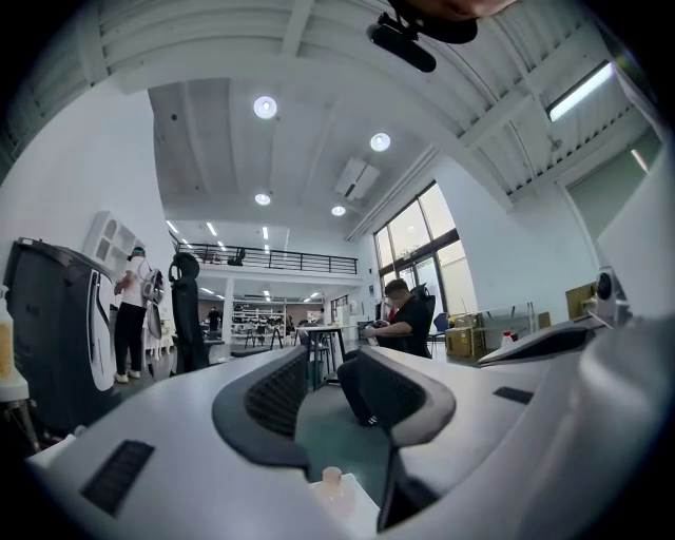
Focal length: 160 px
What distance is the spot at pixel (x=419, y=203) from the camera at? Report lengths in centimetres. 493.4 centimetres
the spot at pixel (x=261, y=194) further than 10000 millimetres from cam No
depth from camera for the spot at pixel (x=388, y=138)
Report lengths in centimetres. 346.1 centimetres
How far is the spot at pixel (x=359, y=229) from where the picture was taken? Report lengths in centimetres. 698.7 centimetres
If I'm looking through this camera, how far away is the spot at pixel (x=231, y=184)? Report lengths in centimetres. 521.0 centimetres
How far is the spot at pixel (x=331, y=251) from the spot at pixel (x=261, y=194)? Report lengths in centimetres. 392.1 centimetres
